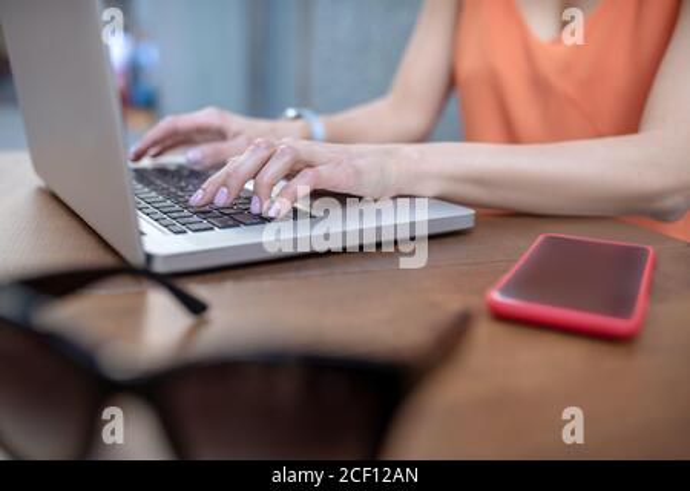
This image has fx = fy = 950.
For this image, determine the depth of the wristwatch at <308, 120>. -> It's roughly 0.895 m from the lens.
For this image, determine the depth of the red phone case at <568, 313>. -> It's roughly 0.456 m from the lens.
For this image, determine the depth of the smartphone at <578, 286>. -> It's roughly 0.481 m from the lens.
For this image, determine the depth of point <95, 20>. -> It's roughly 0.471 m from the lens.
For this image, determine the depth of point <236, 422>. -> It's roughly 0.399 m from the lens.
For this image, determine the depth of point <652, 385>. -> It's roughly 0.427 m from the lens.
